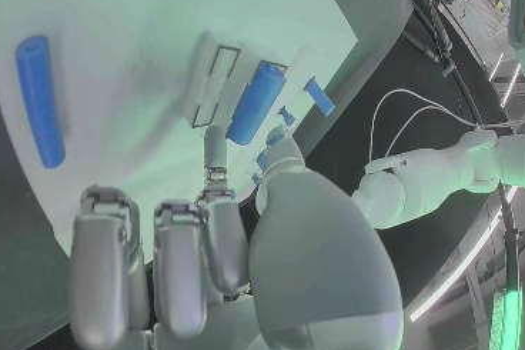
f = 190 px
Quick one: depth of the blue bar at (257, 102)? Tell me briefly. The camera sees the blue bar at (257, 102) at a depth of 5.6 in.
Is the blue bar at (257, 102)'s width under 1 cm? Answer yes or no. No.
